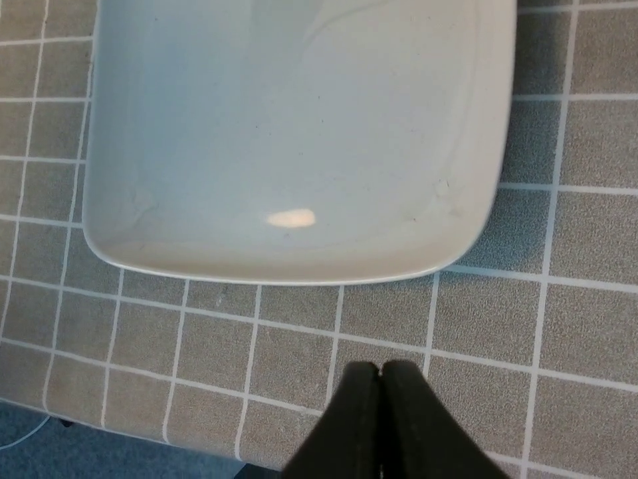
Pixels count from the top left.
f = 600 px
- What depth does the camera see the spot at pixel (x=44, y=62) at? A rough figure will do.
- 0.41m.
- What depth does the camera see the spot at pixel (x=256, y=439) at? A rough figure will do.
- 0.32m.
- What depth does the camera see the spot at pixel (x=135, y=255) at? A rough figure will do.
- 0.34m.
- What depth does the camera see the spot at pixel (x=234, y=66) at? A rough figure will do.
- 0.34m.
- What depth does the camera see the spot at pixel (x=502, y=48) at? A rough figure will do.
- 0.25m.
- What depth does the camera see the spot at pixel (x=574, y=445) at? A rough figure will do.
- 0.24m.
